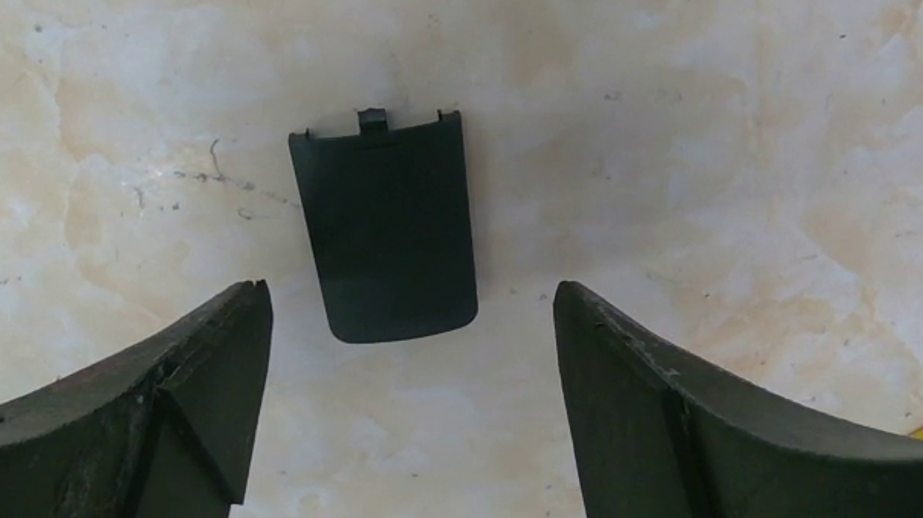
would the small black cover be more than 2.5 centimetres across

Yes

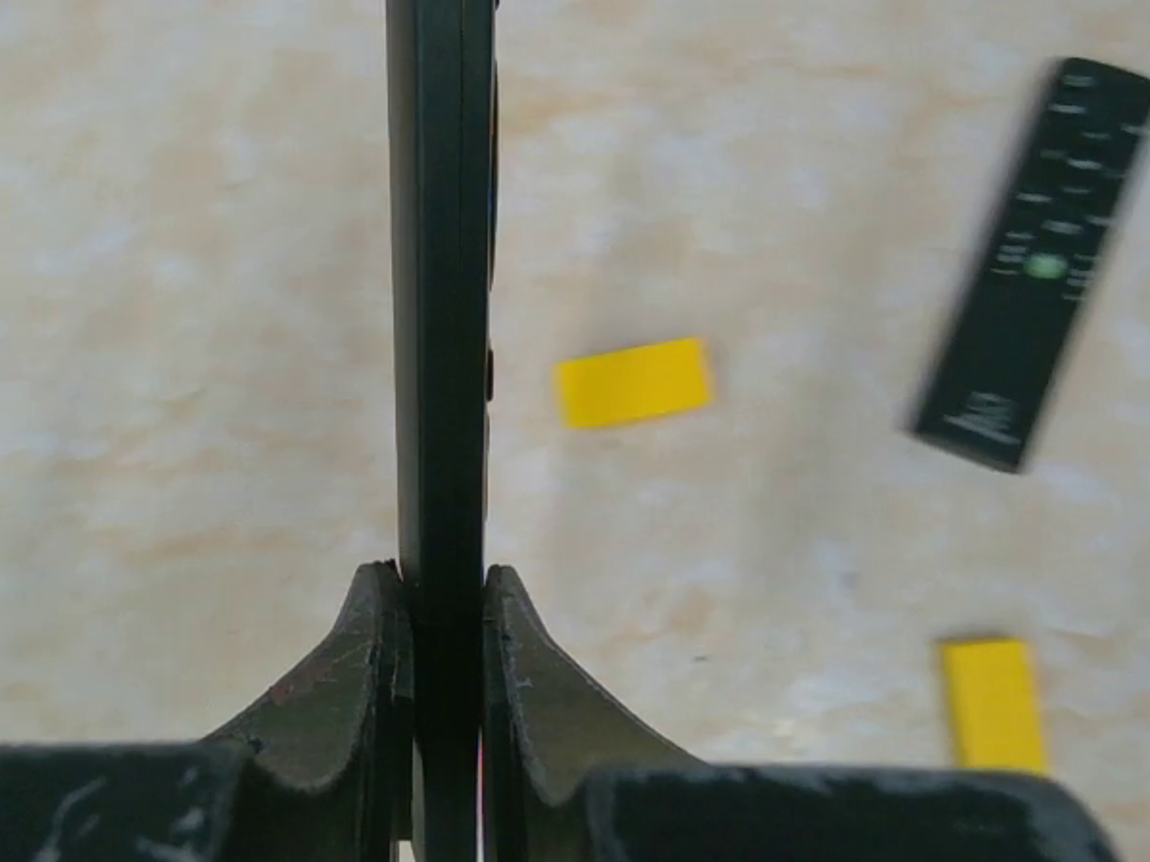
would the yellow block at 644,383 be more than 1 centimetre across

Yes

